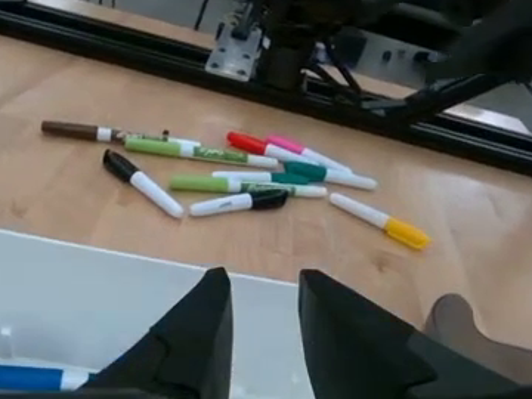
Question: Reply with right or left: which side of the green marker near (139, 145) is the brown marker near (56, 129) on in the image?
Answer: Left

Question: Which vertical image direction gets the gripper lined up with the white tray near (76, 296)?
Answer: Down

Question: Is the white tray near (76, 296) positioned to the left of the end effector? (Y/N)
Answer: Y

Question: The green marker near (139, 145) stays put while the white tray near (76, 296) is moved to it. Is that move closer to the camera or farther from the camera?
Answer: Farther

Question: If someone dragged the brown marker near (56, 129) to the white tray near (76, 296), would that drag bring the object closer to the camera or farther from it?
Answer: Closer

